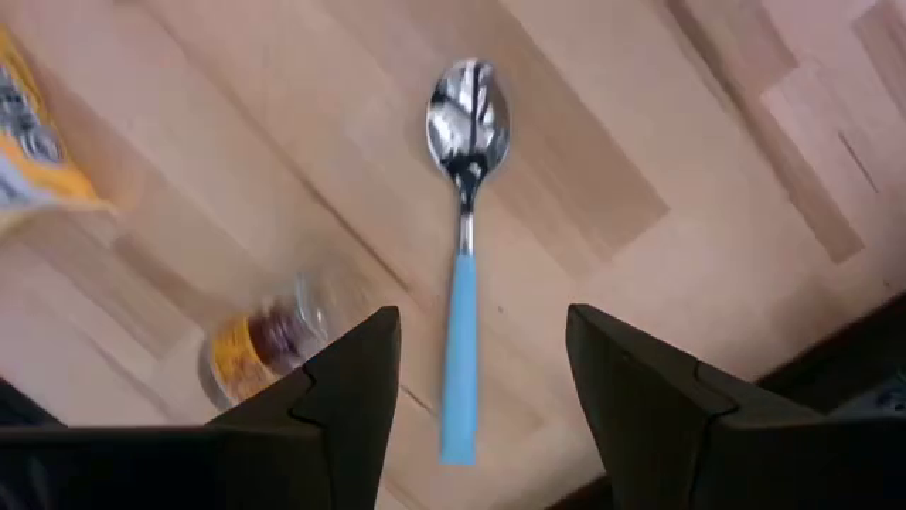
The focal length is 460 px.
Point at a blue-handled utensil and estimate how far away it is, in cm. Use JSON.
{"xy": [467, 125], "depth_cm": 16.2}
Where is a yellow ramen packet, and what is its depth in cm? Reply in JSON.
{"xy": [43, 179], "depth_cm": 16.4}
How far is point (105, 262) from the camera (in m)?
0.20
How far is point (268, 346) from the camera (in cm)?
16.3
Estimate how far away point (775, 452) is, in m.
0.05
